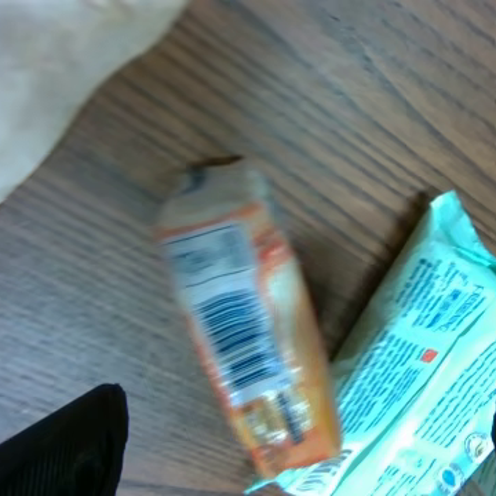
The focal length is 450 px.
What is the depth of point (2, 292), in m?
0.137
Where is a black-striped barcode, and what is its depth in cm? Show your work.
Pixel: (233, 318)
Opposite edges: (213, 348), (270, 325)
Apparent size = √((270 − 213)² + (348 − 325)²) = 61 px
Real size ≈ 1.3 cm
Depth = focal length × real size / apparent size = 450 × 1.3 / 61 = 9.6 cm
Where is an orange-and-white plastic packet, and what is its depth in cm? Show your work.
Pixel: (237, 280)
Opposite edges: (192, 337), (307, 298)
Apparent size = √((307 − 192)² + (337 − 298)²) = 121 px
Real size ≈ 2.7 cm
Depth = focal length × real size / apparent size = 450 × 2.7 / 121 = 10.0 cm
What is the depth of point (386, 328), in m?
0.144
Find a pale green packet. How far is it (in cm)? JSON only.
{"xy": [460, 338], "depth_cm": 14.9}
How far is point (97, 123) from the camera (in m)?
0.128
